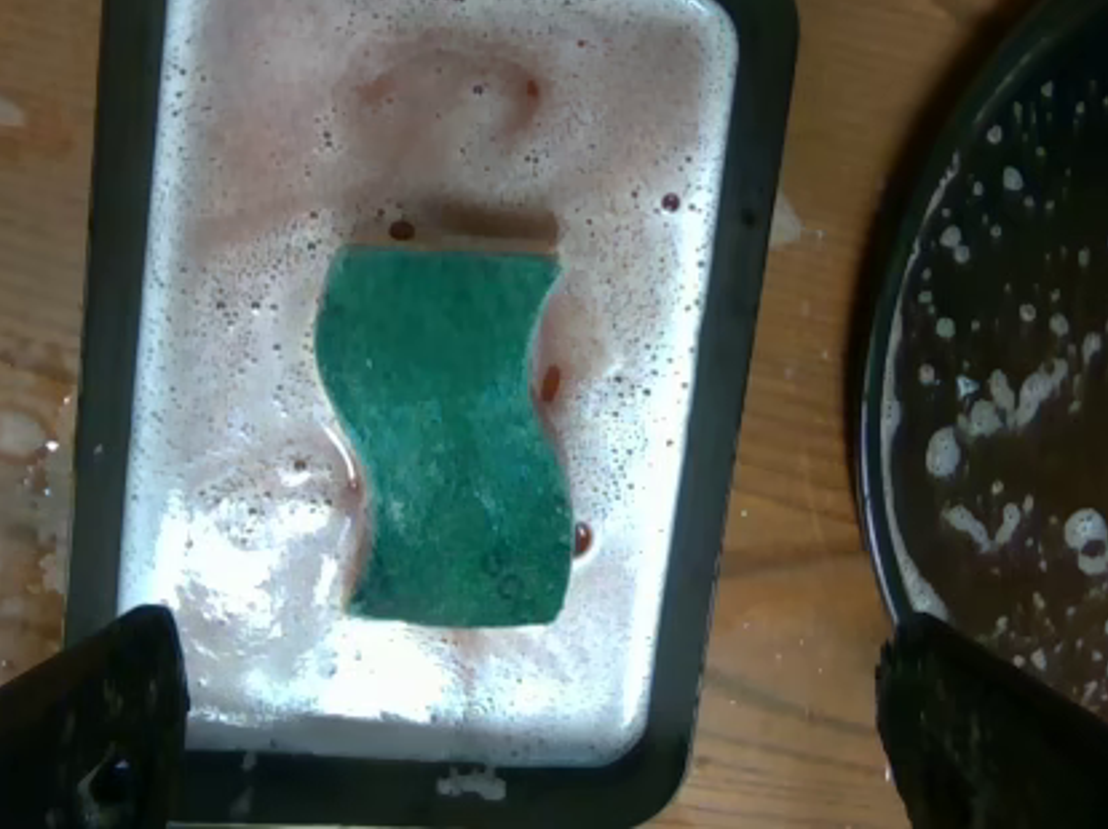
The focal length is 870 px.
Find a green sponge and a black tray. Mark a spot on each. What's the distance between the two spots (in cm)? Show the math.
Green sponge: at (429, 311), depth ≈ 25.2 cm
Black tray: at (293, 787), depth ≈ 27.1 cm
Difference across the image ≈ 15.5 cm
Depth difference = 27.1 − 25.2 = 1.9 cm
Straight-line distance = √(difference across the image² + depth difference²) = √(15.5² + 1.9²) = 15.6 cm
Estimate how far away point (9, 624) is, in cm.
27.5
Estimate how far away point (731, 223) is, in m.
0.275
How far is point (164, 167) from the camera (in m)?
0.255
